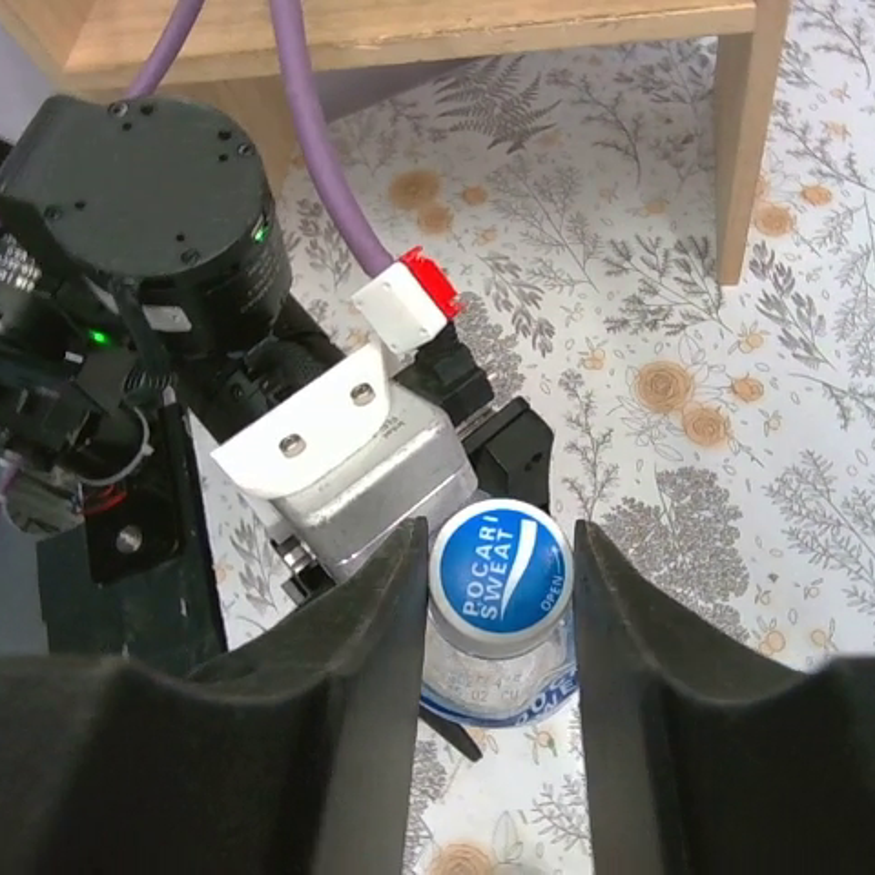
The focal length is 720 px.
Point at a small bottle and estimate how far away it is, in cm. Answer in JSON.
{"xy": [498, 655], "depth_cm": 14.1}
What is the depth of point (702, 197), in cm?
54.9
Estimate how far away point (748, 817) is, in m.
0.051
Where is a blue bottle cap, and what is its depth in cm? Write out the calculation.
Position in the image: (502, 556)
Opposite edges: (500, 500), (500, 657)
Apparent span = 657 - 500 = 157 px
True span ≈ 3.0 cm
Distance from the camera = focal length * true span / apparent span = 720 * 3.0 / 157 = 13.8 cm
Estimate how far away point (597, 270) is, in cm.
53.8
